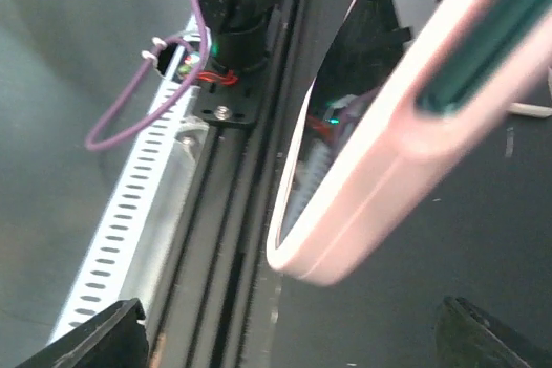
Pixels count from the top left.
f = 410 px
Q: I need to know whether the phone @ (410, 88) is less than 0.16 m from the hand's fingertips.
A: Yep.
